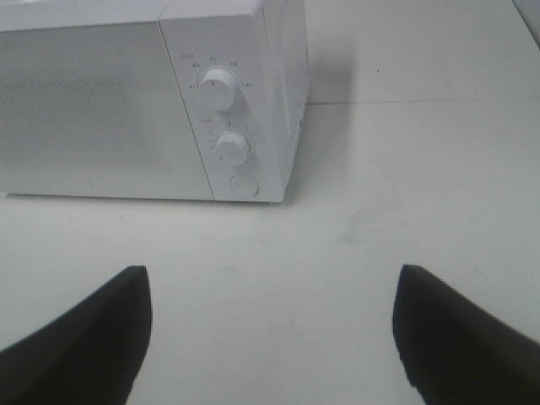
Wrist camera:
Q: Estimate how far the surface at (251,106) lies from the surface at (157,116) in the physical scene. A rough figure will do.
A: 4 inches.
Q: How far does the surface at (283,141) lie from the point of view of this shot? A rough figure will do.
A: 20 inches.
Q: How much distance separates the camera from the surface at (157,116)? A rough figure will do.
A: 19 inches.
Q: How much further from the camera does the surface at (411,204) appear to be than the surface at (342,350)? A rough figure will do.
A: 5 inches.
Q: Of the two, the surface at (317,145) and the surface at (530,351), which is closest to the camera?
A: The surface at (530,351).
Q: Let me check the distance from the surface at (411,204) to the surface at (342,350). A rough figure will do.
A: 8 inches.
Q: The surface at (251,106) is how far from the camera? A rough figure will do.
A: 17 inches.
